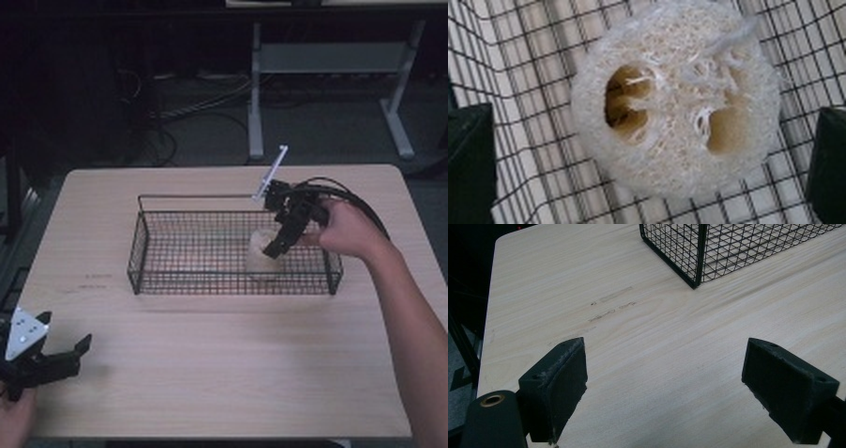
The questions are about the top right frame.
Is the loofah slice seen at (x=677, y=97) less than 200 mm away from where the picture was taken? Reply YES or NO. -> YES
How far apart, point to point, are the loofah slice seen at (x=677, y=97) and pixel (x=567, y=217) in millimetres? -> Somewhere around 103 mm.
Quick one: pixel (x=677, y=164) or pixel (x=521, y=202), which is farther out from the camera? -> Pixel (x=521, y=202) lies farther out.
I need the actual distance from pixel (x=491, y=77) to pixel (x=618, y=59), not the on-screen one. Answer in millimetres. -> About 101 mm.
Is pixel (x=604, y=140) out past 290 mm from the camera? Reply YES or NO. -> NO
Now determine: pixel (x=567, y=217) or pixel (x=618, y=59), which is farther from the camera? -> Pixel (x=567, y=217) is the farther one.
What's the camera's distance to pixel (x=491, y=77) in millimetres? -> Looks like 204 mm.
